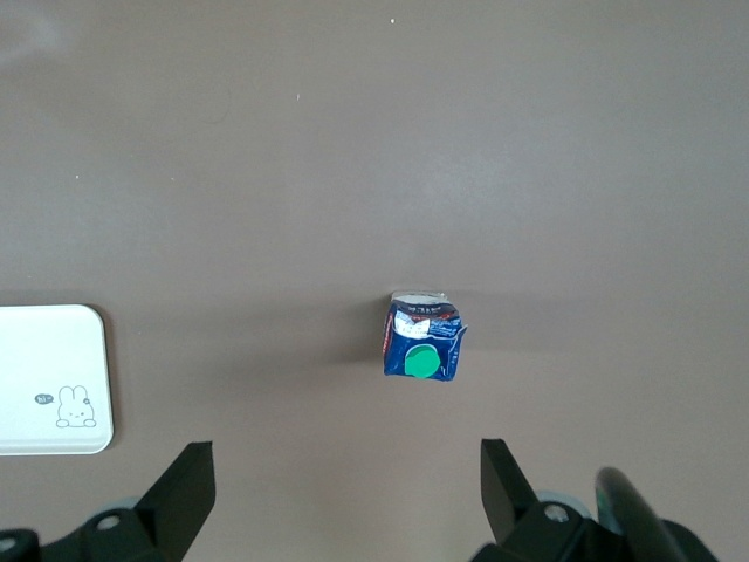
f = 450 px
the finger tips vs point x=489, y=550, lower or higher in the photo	higher
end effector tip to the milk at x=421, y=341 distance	27 cm
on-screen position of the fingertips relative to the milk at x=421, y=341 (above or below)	below
